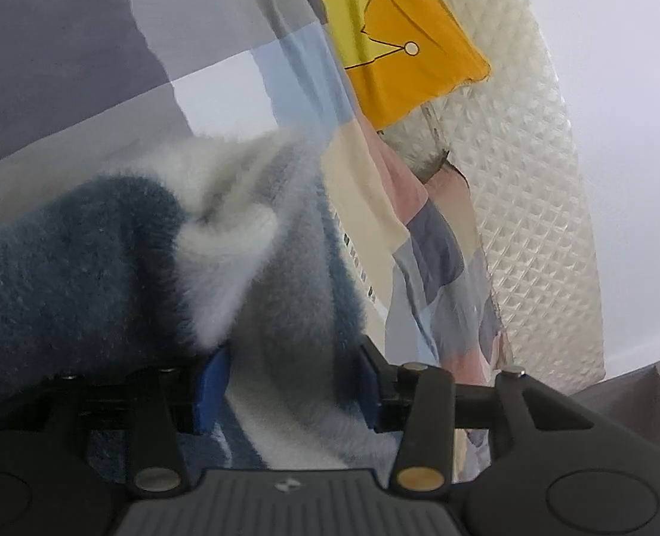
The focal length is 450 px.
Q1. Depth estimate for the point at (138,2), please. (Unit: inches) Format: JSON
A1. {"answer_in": 10.8}

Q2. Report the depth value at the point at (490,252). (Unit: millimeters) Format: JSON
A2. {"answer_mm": 1206}

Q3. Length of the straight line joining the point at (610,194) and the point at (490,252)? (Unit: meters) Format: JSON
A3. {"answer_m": 0.447}

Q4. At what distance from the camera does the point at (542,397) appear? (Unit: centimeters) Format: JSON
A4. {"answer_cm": 8.8}

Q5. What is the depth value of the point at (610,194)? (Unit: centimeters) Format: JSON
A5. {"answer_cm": 117.0}

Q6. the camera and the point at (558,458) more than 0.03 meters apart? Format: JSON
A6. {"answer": true}

